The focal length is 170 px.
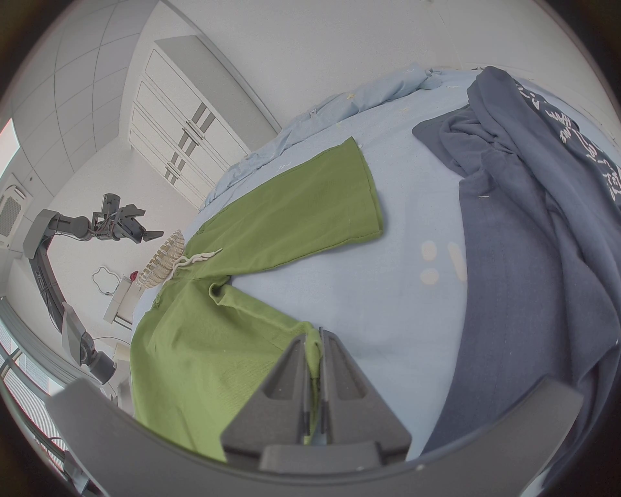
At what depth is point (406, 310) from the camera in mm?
80

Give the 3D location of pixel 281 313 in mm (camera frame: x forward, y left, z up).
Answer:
(117, 20, -47)

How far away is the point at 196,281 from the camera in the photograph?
0.665 ft

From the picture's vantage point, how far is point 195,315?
0.156 metres

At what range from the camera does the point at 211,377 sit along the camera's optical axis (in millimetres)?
97

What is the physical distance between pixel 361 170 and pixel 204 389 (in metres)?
0.270

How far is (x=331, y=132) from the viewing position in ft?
1.370

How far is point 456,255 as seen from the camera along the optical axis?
80 millimetres

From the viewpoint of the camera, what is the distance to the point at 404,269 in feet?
0.310

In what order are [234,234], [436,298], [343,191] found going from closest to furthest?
[436,298], [343,191], [234,234]

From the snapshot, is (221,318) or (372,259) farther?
(221,318)

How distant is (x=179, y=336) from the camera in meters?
0.149

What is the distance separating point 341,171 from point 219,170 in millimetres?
1765

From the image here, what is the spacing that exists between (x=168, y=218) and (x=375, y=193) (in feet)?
9.299

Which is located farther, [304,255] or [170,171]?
[170,171]

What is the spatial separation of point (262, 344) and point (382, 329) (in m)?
0.081

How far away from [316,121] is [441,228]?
24.24 inches

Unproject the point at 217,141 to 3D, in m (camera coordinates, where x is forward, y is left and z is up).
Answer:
(1.217, 0.812, 0.951)

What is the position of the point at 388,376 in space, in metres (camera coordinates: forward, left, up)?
(0.065, -0.038, -0.061)

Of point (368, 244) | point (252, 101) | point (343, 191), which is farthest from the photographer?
point (252, 101)

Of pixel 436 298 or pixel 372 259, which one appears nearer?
pixel 436 298

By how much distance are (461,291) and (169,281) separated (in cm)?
47.3

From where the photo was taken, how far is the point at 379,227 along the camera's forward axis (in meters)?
0.116
